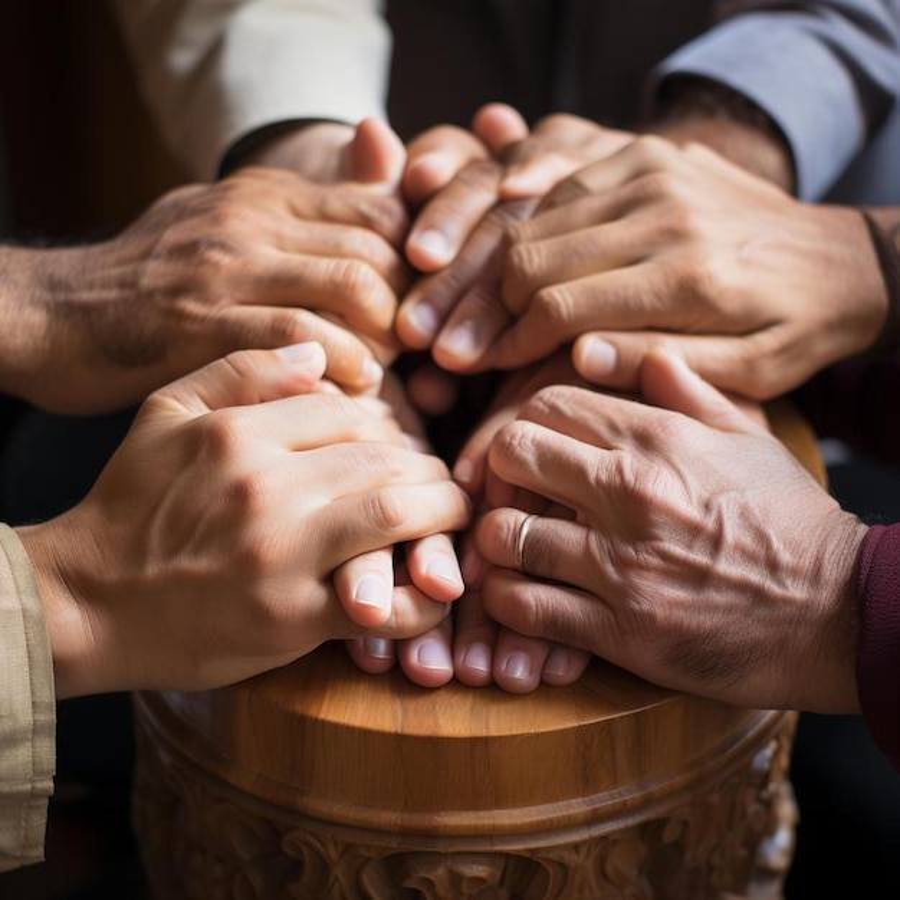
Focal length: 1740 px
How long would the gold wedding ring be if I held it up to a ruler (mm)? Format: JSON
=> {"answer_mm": 21}
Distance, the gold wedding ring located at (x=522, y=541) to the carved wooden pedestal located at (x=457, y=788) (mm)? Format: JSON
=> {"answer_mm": 94}
